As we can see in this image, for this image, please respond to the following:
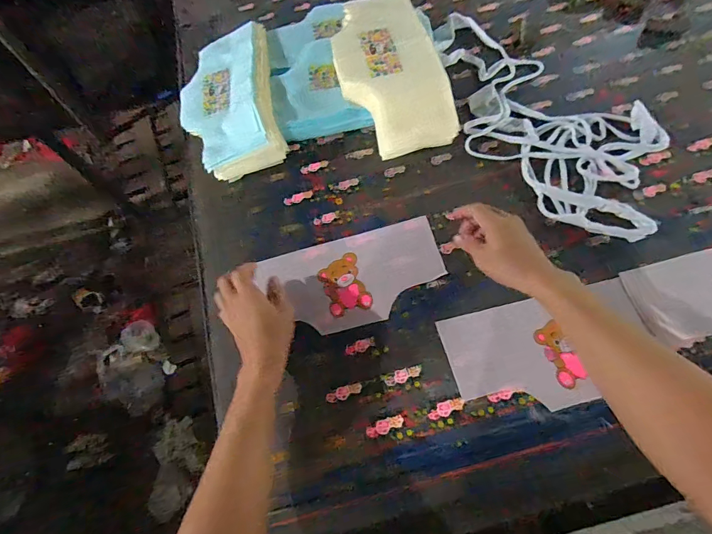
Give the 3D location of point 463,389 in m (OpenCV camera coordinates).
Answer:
(0.132, 0.151, 0.473)

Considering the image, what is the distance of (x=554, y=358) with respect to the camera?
47.7cm

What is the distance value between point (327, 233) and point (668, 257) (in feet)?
1.534

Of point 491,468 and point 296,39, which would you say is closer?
point 491,468

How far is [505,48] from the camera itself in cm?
68.7

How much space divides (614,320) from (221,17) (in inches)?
35.03

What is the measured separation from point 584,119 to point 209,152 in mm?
592

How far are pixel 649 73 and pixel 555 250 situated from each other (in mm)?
382

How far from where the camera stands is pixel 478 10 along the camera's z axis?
732 millimetres

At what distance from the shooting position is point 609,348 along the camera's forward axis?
37.1 centimetres

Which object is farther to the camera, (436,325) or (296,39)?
(296,39)

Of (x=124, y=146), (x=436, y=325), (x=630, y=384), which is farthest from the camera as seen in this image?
(x=124, y=146)

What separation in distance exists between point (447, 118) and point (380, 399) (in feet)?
1.412

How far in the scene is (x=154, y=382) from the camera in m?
1.428

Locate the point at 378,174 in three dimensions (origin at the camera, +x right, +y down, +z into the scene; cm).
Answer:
(3.6, -14.6, 60.9)

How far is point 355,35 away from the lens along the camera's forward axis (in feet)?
2.055

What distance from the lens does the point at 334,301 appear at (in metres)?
0.535

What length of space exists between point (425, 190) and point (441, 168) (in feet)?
0.158

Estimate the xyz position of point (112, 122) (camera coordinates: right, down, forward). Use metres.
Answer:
(-1.046, -0.619, 1.655)

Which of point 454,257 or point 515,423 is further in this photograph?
point 454,257

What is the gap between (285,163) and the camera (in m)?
0.636

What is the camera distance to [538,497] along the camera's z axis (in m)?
0.414

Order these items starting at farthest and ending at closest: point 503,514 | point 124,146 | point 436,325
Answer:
point 124,146 > point 436,325 > point 503,514
